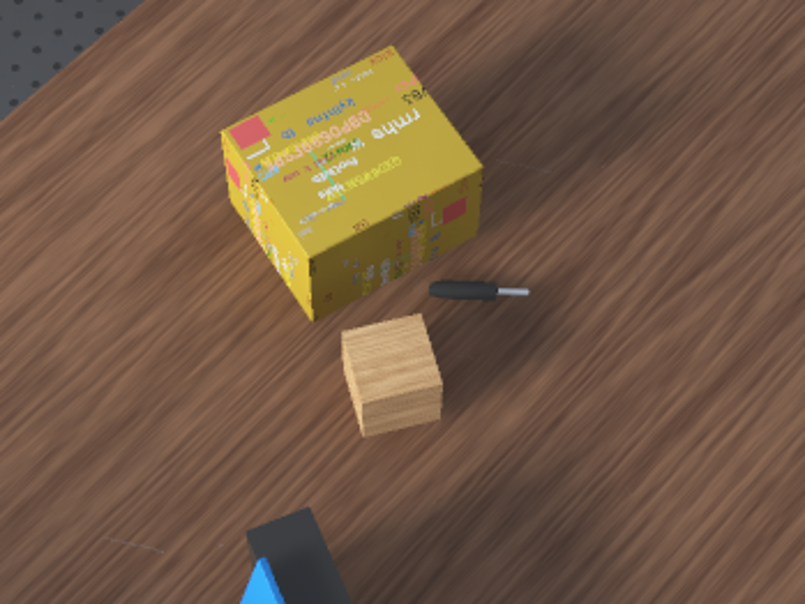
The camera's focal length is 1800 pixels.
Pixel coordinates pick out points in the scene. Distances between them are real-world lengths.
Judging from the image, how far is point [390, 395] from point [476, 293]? ~3.9 inches
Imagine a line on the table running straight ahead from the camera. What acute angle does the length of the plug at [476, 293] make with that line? ~89 deg
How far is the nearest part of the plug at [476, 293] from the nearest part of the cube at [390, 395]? ~1.3 inches
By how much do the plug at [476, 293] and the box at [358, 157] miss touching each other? ~0.6 inches
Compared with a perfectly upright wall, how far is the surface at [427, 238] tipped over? ~0 deg
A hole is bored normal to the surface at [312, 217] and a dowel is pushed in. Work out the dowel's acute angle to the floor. ~90 deg
